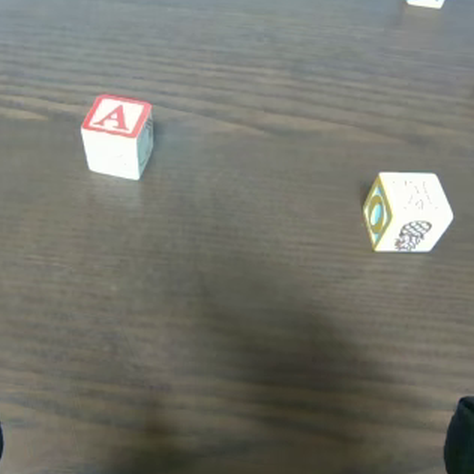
> Can you tell how far the pale block at (407, 212) is from the camera? No need to be exact.
9 inches.
> check: width of the pale block at (407, 212) < 3 inches? Return a boolean.
True
